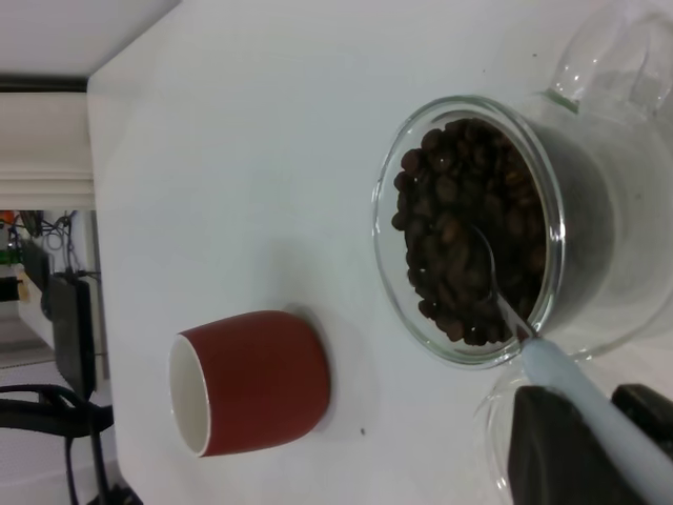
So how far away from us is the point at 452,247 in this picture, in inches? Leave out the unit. 8.4
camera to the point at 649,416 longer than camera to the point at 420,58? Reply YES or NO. NO
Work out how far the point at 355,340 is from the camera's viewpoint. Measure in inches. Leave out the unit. 15.6
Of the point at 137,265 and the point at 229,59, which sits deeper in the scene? point at 137,265
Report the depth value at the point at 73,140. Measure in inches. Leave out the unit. 35.6
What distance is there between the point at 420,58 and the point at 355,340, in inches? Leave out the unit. 6.7
